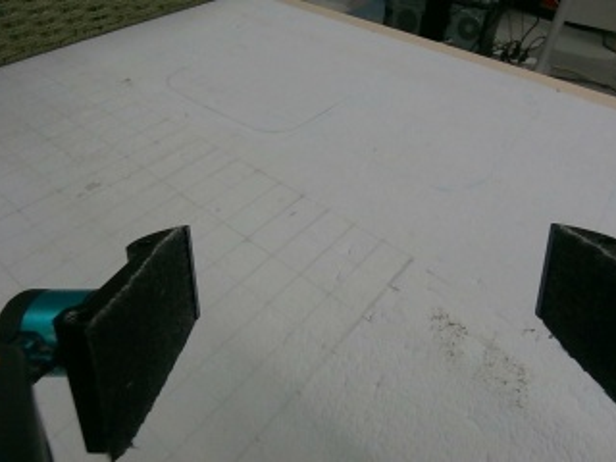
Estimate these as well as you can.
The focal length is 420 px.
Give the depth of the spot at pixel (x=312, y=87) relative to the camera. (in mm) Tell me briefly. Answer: Looks like 360 mm.
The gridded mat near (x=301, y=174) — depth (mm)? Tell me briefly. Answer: Maybe 275 mm.
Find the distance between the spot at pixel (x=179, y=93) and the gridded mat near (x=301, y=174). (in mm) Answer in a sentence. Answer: My estimate is 148 mm.
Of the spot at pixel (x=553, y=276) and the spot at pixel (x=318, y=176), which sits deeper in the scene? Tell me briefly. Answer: the spot at pixel (x=318, y=176)
